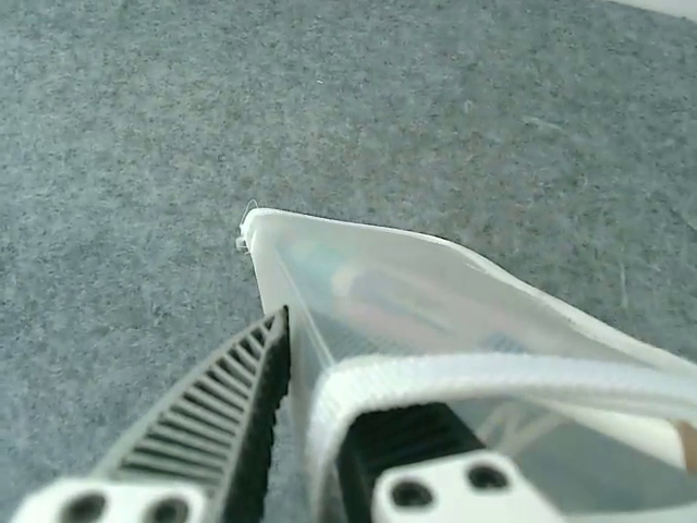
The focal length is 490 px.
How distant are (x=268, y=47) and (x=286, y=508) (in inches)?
10.95

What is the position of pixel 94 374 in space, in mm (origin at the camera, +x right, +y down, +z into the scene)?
(-132, 57, 257)

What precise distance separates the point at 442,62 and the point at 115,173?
0.716ft

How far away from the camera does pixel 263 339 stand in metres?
0.127

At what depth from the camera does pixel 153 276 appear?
27.5cm

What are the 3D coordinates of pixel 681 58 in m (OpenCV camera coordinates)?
(0.222, -0.138, 0.326)

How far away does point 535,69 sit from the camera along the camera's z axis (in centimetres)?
32.2

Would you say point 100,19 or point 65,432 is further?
point 100,19

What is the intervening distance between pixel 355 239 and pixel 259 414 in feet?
0.583

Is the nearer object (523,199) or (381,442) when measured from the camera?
(381,442)

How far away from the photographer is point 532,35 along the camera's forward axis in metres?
0.331

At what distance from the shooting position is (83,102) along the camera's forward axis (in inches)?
12.31

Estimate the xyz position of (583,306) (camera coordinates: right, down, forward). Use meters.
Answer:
(0.128, 0.022, 0.268)

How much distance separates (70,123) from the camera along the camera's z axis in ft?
1.009

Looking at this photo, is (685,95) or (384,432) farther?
(685,95)

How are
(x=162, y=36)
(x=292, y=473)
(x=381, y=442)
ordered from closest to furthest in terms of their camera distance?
(x=381, y=442) → (x=292, y=473) → (x=162, y=36)

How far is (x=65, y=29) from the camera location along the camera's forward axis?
332 mm

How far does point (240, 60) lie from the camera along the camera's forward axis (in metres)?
0.325

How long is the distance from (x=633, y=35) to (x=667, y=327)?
0.660 feet

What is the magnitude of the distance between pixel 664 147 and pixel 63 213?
14.24 inches

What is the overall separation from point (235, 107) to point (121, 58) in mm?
86

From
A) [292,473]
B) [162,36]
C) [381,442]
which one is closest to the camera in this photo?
[381,442]

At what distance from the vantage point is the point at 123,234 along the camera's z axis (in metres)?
0.283
